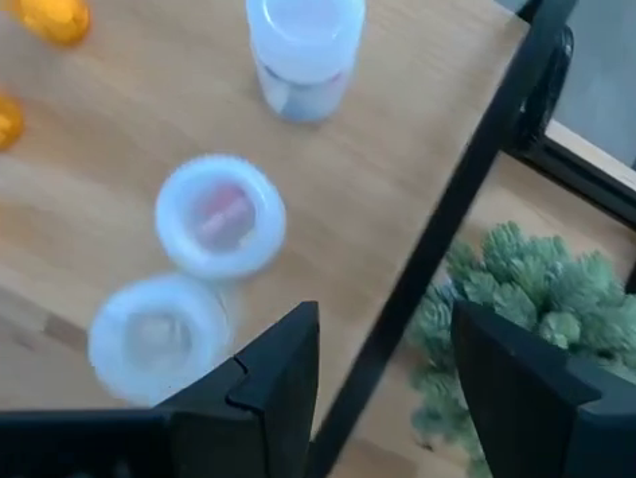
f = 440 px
To line the gripper up with the bottle at 305,31, it needs to move 2.3 centimetres to the left.
The up/down move of the end effector in its own frame that lines it up with the bottle at 305,31 is 6.8 centimetres up.
The forward offset of the bottle at 305,31 from the gripper's fingertips along the tool axis is 3.4 centimetres.
